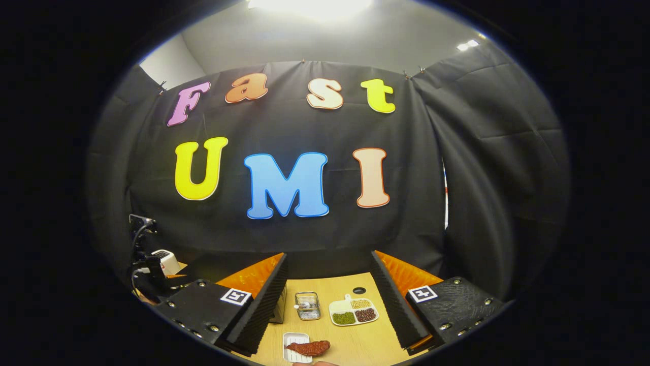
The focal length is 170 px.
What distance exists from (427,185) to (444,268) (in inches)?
20.83

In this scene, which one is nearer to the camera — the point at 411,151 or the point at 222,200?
the point at 222,200

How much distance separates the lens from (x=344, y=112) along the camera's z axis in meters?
0.700

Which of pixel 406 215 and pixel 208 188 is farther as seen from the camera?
pixel 406 215

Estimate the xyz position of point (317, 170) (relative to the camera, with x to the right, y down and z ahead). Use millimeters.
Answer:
(-37, -74, 651)

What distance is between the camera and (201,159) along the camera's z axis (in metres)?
0.544

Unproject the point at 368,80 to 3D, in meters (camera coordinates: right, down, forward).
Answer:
(0.253, -0.714, 0.750)

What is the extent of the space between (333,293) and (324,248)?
0.221m

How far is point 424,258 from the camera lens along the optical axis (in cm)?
65.9

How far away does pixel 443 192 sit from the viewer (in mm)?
689

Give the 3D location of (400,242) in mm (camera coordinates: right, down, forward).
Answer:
(359, 305, 683)

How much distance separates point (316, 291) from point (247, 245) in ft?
1.153

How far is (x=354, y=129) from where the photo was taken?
0.696 m

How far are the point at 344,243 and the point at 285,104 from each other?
2.458 ft

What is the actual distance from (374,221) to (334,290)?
37.4 centimetres

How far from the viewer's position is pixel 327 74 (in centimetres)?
70.5

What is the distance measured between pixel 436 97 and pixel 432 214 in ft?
2.521

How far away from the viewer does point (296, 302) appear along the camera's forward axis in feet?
1.285

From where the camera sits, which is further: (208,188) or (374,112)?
(374,112)

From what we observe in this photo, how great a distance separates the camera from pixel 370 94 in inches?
28.93

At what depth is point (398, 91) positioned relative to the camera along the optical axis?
0.780 m
